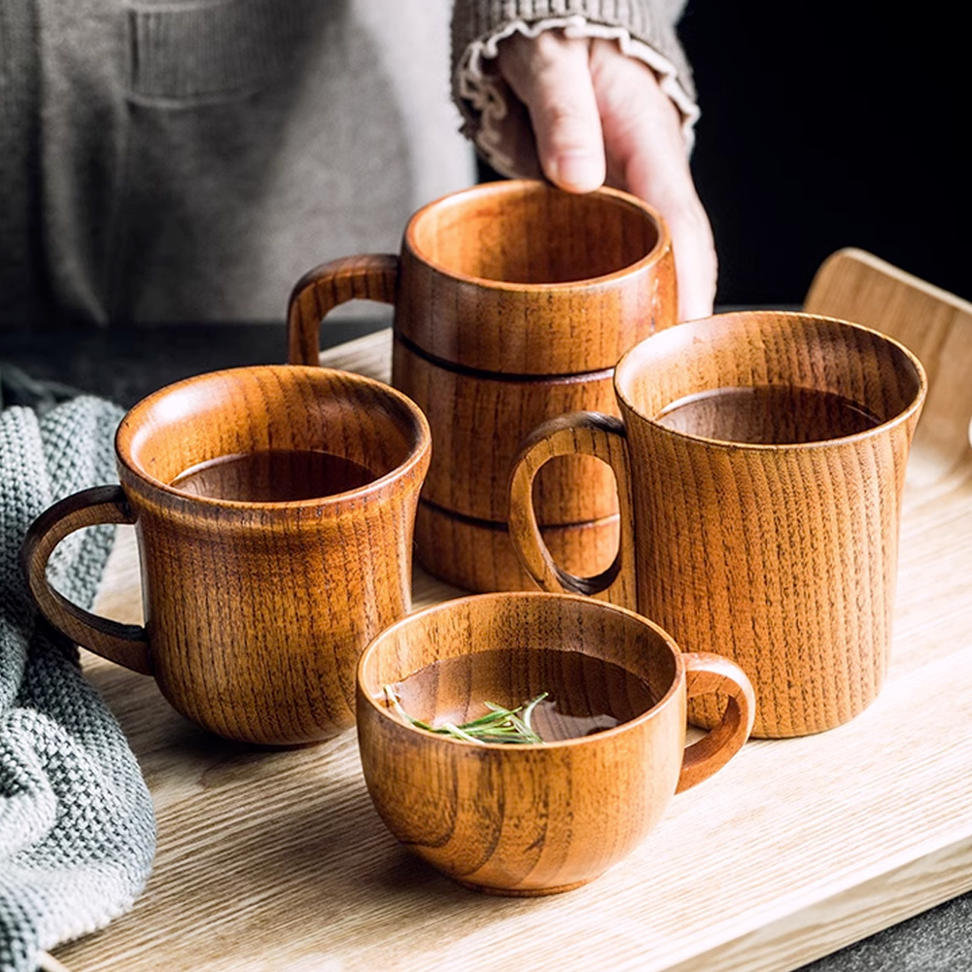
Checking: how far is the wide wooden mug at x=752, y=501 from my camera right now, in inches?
I'd say 26.4 in.

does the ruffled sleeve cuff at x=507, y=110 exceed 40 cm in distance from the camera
yes

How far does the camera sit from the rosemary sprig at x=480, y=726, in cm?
Estimated at 65.6 cm.

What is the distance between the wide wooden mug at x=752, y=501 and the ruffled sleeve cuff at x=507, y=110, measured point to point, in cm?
Approximately 28.9 cm.

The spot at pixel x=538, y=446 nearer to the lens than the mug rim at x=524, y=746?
no

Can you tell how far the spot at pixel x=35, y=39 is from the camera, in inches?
Roughly 40.3 in from the viewpoint.

